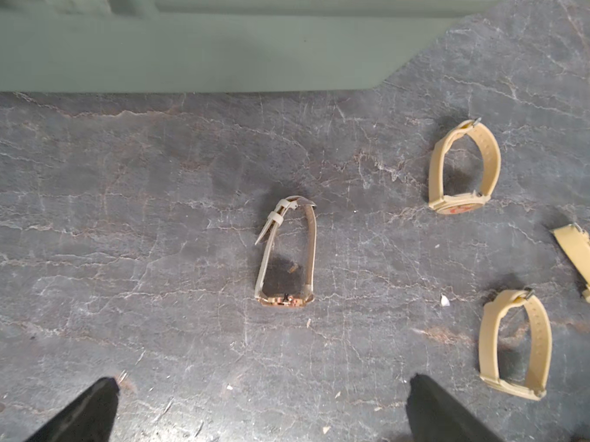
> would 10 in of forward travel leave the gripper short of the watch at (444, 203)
Nope
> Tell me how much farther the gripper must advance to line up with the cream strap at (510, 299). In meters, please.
0.117 m or so.
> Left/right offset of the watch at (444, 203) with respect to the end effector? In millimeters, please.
Probably 137 mm to the right.
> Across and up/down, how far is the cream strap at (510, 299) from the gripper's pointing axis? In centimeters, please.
The gripper should go 19.4 cm to the right and 5.8 cm down.
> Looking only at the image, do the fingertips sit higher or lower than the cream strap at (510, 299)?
The fingertips are lower in the image.
